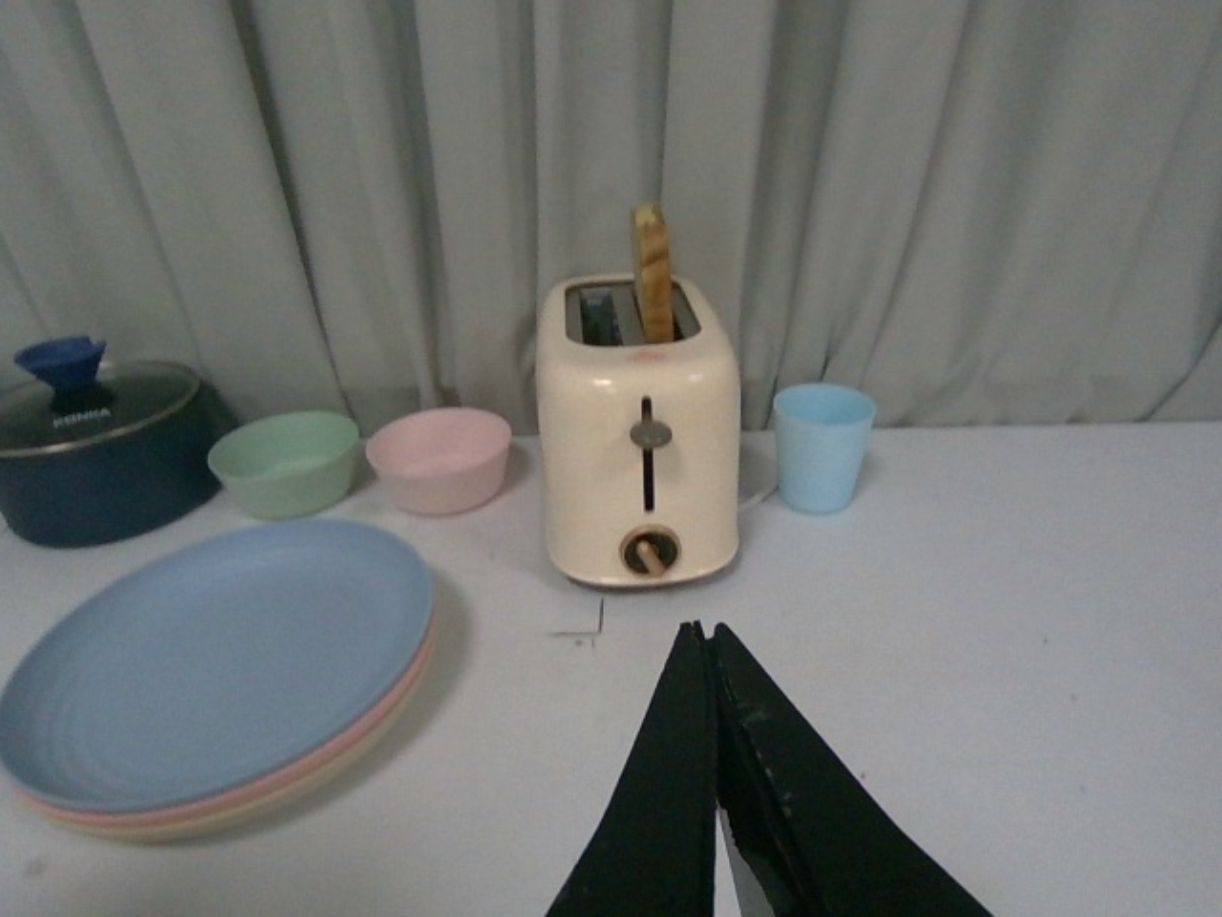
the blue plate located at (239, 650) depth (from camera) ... 47.5 centimetres
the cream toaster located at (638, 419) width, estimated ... 12.3 centimetres
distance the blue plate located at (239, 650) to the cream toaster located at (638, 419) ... 28.9 centimetres
